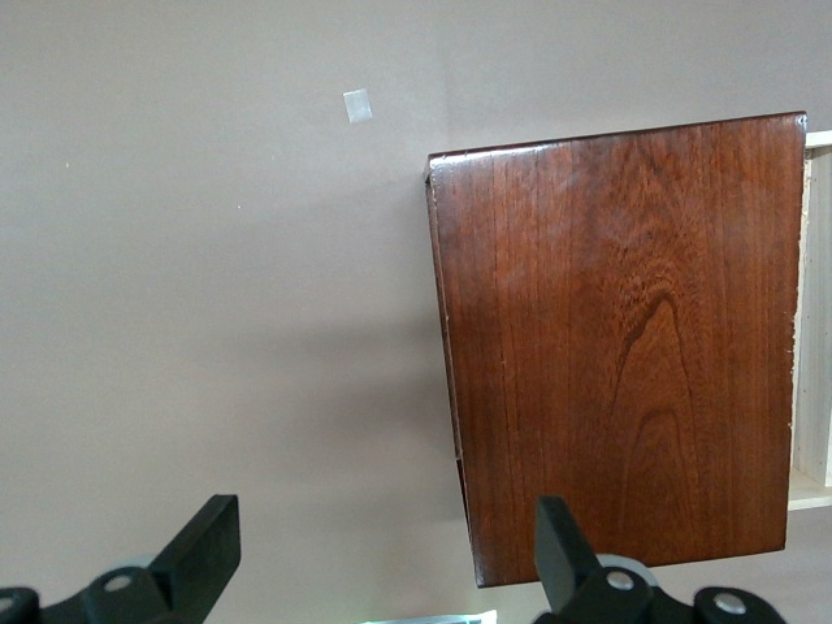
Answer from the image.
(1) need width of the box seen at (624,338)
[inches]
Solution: That'd be about 10.1 inches.
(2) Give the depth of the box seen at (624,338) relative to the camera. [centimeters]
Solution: 36.5 centimeters or so.
